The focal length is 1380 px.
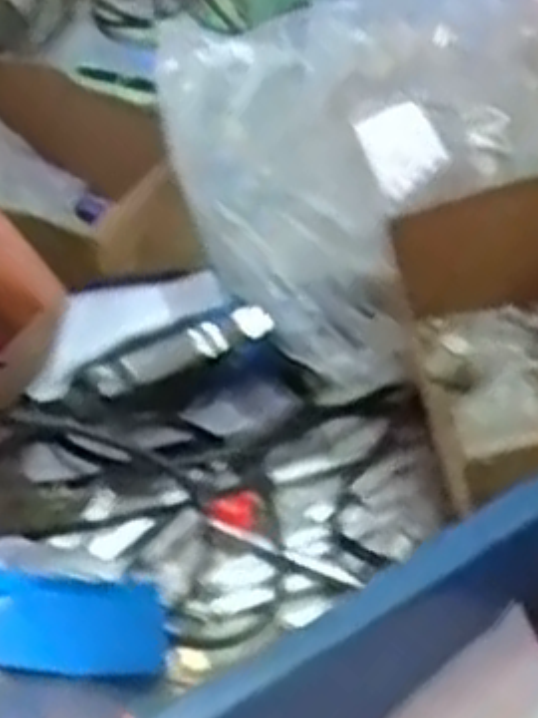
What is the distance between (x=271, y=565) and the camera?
54.4 cm

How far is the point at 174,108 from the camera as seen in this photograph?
0.660 meters

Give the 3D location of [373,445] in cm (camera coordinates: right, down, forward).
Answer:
(4.5, 3.8, 60.6)

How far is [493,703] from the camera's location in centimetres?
48.8

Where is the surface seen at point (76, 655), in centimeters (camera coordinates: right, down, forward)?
(-7.0, 10.8, 49.4)

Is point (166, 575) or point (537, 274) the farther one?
point (537, 274)

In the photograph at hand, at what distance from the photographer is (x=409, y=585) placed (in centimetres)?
44.9

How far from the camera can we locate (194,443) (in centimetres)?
59.7

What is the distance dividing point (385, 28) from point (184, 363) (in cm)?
22.4

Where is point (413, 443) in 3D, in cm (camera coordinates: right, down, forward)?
(6.2, 3.7, 59.9)

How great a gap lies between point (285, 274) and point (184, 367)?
0.082 metres

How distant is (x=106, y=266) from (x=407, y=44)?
0.192 m

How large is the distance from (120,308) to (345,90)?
0.535ft

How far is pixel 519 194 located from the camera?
0.600 meters

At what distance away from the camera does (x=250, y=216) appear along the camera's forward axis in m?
0.632

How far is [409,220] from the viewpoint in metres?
0.588

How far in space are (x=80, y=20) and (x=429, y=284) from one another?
1.415ft

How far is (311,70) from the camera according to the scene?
27.11 inches

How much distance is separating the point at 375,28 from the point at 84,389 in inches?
9.99
